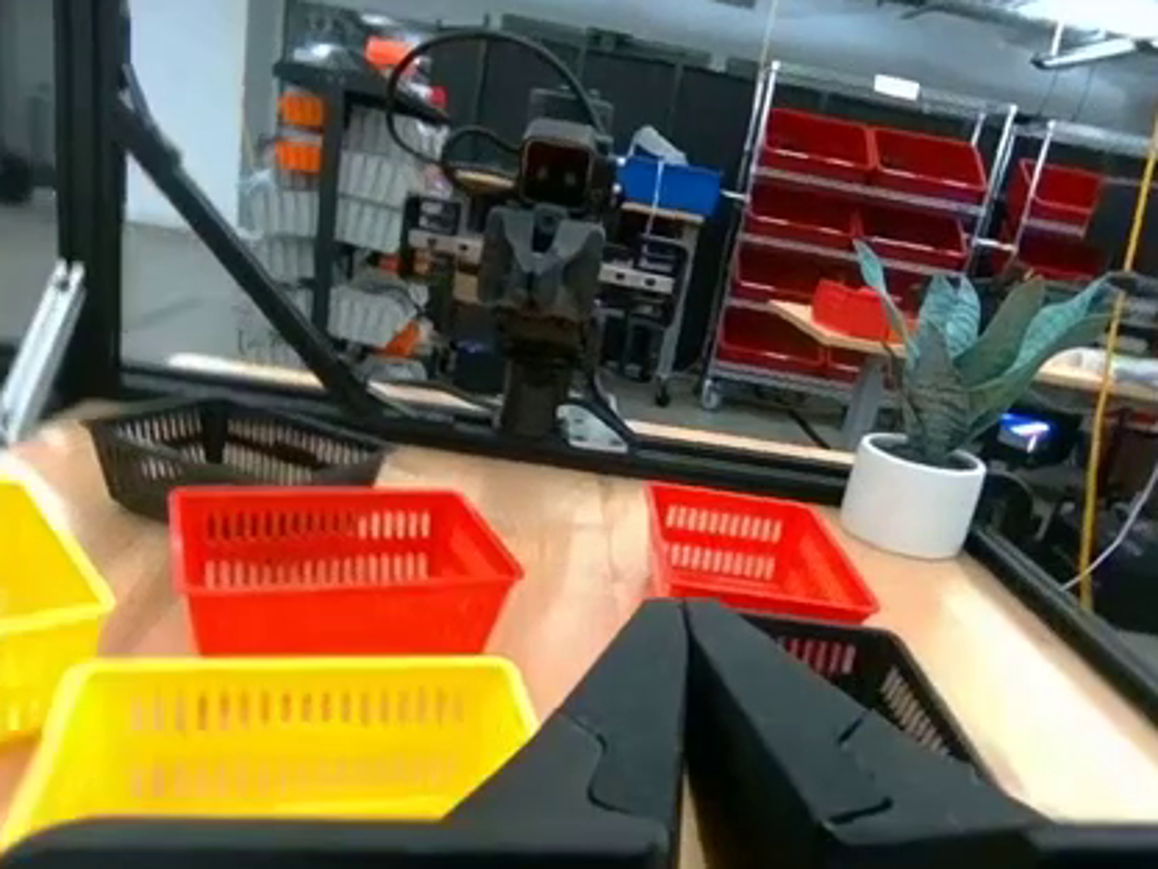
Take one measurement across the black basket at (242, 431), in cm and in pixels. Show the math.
Real size ~ 14.3 cm
Opposite edges: (103, 472), (347, 430)
Size in the image = sqrt((347 - 103)**2 + (472 - 430)**2) = 248 px
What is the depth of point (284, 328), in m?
0.706
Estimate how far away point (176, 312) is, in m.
4.287
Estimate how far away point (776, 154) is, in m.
4.258
